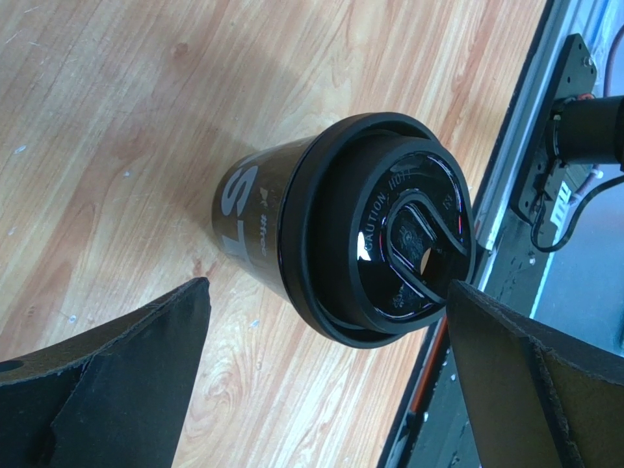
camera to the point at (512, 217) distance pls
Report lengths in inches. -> 15.8 in.
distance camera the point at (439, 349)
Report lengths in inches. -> 14.6 in.
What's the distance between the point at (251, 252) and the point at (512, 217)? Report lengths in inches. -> 12.5 in.
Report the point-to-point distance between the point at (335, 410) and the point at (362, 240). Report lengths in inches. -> 7.8 in.
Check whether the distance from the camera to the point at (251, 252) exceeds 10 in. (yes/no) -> No.
